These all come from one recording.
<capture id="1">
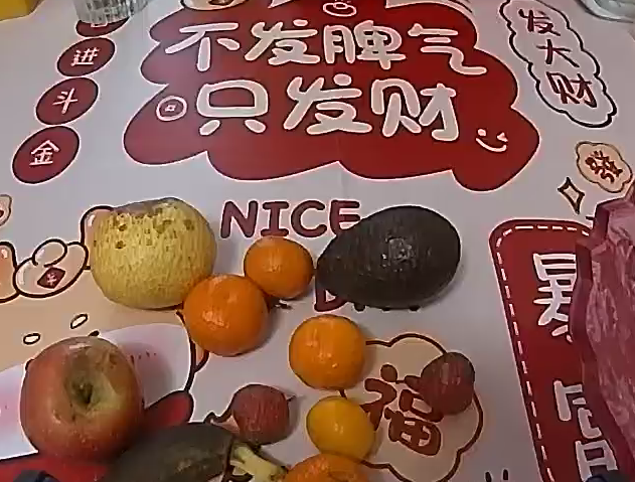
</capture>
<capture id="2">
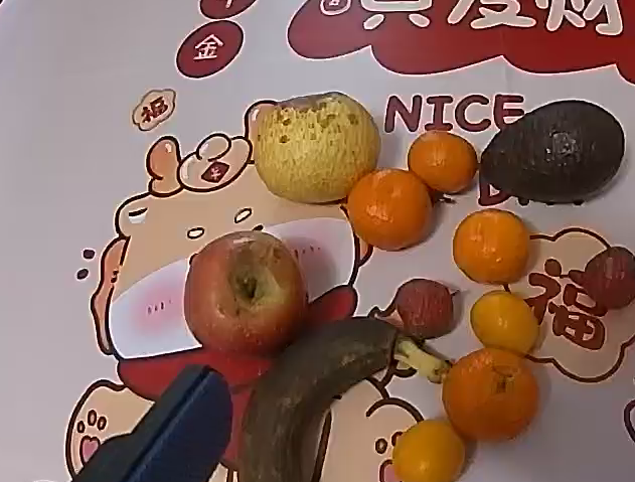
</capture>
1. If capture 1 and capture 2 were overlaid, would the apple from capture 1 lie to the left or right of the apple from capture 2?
left
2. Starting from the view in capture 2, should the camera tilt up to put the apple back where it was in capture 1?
yes
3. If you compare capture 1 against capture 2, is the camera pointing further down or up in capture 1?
up
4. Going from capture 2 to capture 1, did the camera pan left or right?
right
